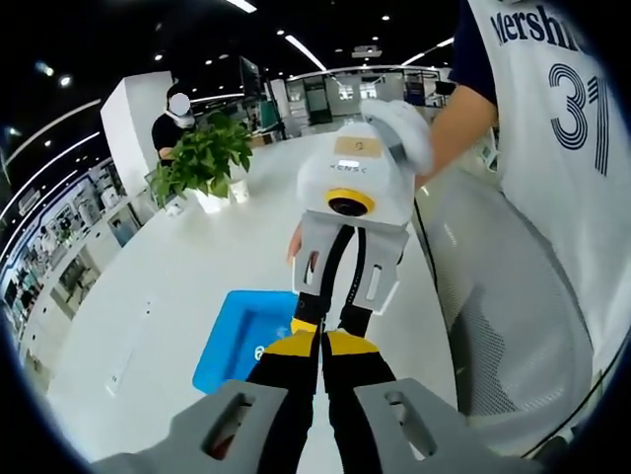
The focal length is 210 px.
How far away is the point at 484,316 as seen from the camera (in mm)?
208

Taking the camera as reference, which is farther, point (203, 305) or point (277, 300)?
point (203, 305)

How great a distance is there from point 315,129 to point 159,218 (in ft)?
17.33

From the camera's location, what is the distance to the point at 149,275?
1.505 ft

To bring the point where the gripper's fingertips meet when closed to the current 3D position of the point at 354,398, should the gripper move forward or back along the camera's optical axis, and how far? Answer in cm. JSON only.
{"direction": "back", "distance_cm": 6.5}

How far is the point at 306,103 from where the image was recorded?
5089mm

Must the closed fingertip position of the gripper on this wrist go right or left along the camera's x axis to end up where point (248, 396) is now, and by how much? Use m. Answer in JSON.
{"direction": "left", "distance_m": 0.026}

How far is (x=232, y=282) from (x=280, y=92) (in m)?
6.25

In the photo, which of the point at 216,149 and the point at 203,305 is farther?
the point at 216,149

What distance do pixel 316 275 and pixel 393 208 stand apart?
7.6 cm

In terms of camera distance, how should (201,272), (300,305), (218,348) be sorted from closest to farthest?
(300,305) < (218,348) < (201,272)

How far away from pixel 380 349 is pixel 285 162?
989mm

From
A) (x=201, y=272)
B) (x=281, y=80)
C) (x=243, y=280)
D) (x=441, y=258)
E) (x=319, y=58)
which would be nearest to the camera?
(x=441, y=258)

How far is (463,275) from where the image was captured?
275 mm

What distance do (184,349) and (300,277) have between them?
296mm

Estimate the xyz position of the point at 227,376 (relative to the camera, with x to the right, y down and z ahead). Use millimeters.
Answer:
(-132, 197, 230)

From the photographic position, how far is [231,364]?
0.805 feet

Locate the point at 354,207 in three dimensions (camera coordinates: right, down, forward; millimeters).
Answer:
(19, -17, 114)

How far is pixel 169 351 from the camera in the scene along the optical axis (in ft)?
0.87

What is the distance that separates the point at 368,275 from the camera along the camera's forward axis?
0.483 feet

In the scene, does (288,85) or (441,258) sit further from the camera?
(288,85)

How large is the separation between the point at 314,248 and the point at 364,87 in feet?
20.65

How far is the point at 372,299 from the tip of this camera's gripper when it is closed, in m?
0.04

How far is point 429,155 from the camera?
10.5 centimetres

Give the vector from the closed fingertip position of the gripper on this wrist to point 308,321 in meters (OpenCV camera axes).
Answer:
(-0.012, 0.003, 0.033)

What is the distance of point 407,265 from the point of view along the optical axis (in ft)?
1.15

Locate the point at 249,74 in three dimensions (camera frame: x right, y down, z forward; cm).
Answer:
(-56.8, -134.0, 124.4)
